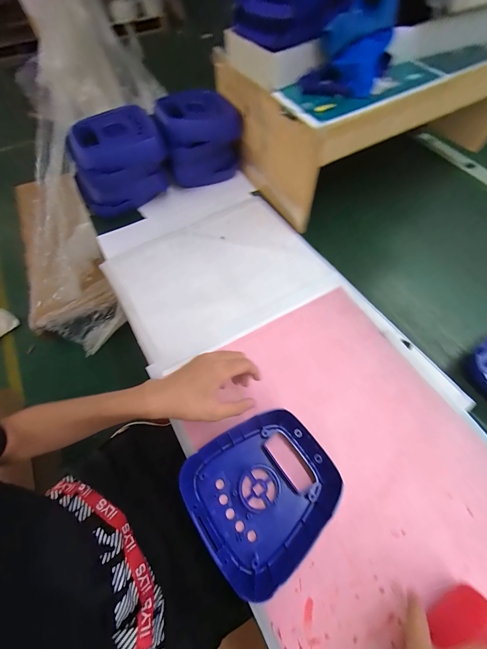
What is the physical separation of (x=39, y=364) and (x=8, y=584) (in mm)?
1116

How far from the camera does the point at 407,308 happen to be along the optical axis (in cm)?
107.0

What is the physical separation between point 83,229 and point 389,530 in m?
1.54

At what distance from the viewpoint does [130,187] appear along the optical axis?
22.68 inches

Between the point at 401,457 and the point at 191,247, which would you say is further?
the point at 191,247

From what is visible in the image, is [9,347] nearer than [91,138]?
No

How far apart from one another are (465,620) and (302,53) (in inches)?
31.60

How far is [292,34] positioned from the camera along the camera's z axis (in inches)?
18.79

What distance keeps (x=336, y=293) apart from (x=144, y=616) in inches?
22.24

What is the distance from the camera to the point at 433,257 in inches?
37.49

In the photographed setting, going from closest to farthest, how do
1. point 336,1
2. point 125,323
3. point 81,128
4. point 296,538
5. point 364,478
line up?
1. point 296,538
2. point 364,478
3. point 336,1
4. point 81,128
5. point 125,323

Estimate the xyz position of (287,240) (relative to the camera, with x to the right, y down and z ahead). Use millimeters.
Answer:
(95, -182, 583)

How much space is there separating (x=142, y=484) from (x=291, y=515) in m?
0.30

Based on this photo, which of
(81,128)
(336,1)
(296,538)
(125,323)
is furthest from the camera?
(125,323)

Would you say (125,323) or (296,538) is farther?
(125,323)

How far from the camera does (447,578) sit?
324mm

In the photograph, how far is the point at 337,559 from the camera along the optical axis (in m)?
0.34

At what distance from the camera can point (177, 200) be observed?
65.0cm

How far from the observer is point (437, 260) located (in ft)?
3.14

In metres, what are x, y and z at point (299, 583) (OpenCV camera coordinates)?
(0.066, 0.309, 0.322)

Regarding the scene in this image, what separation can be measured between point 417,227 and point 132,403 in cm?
101.7

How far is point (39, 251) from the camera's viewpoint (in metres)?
1.23

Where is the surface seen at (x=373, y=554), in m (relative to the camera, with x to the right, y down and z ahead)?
(0.161, 0.285, 0.333)
